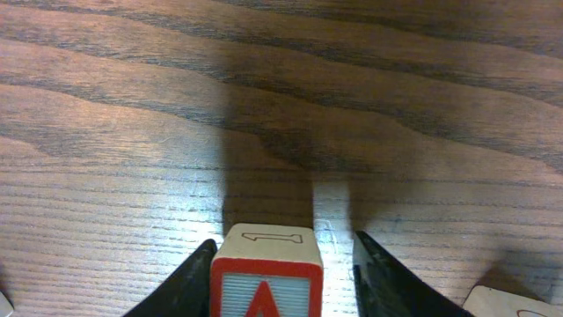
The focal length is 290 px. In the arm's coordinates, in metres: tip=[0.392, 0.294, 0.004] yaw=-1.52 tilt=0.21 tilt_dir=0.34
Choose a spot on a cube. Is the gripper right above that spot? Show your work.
Cube: at (266, 283)
Going straight down, the gripper lands at: (278, 261)
Error right in the image ≈ -0.003 m
Error up in the image ≈ 0.004 m
Image right, in the arm's axes = (cos(yaw), sin(yaw)) = (cos(-1.52), sin(-1.52)) = (0.051, -0.999)
Image up, in the arm's axes = (-sin(yaw), cos(yaw)) = (0.999, 0.051)
Move = error right * image right + error up * image up = -0.003 * (0.051, -0.999) + 0.004 * (0.999, 0.051) = (0.004, 0.003) m
Target = tip + move = (0.392, 0.294) + (0.004, 0.003) = (0.396, 0.297) m
Distance to move = sqrt(0.004^2 + 0.003^2) = 0.005 m
Lined up (within 0.02 m)? 0.005 < 0.02, so yes
